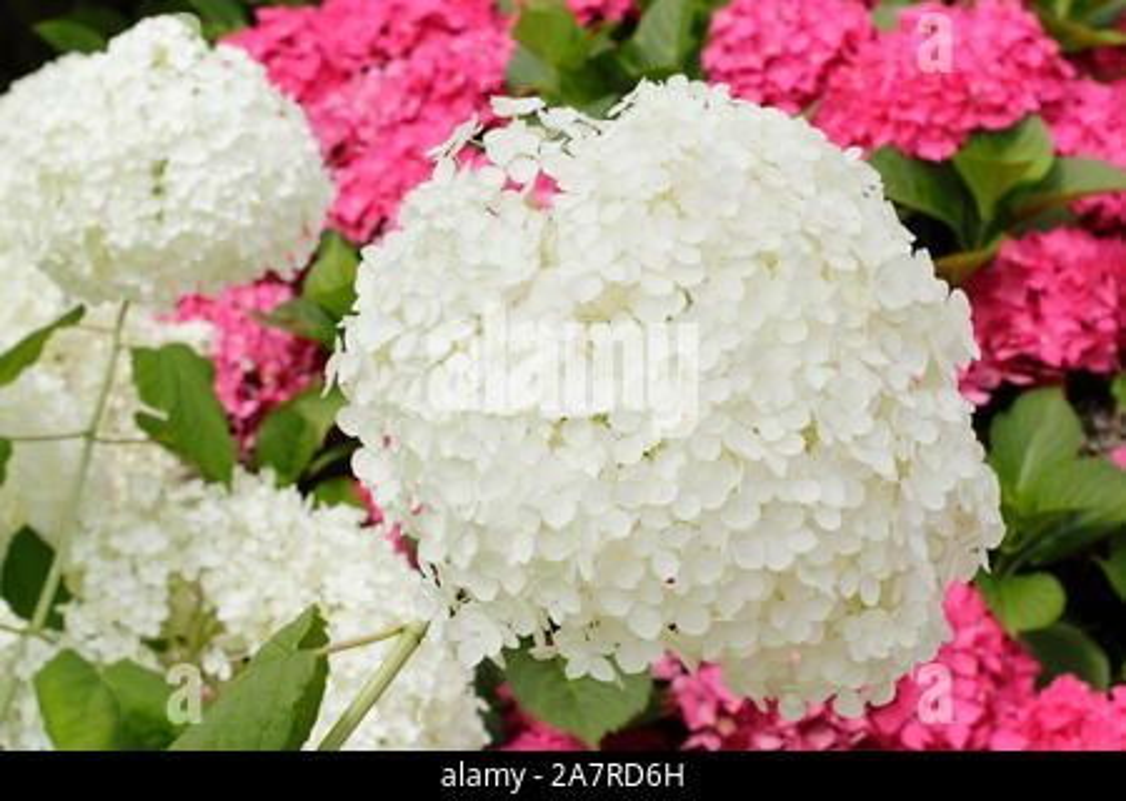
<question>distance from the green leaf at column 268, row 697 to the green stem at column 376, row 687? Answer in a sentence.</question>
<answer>The direct distance between the green leaf at column 268, row 697 and the green stem at column 376, row 687 works out to 3.7 cm.</answer>
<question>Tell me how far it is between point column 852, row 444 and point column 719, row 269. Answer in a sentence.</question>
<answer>The actual distance between point column 852, row 444 and point column 719, row 269 is close to 7.0 cm.</answer>
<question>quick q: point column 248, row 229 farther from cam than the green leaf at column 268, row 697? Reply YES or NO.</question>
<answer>YES</answer>
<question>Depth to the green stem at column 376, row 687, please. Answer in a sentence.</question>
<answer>Along the camera's viewing axis, the green stem at column 376, row 687 is 92.2 cm out.</answer>
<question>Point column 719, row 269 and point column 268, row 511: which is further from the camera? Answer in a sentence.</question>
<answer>Of point column 719, row 269 and point column 268, row 511, the one with the larger depth is point column 268, row 511.</answer>
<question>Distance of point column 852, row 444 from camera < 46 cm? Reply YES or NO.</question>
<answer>NO</answer>
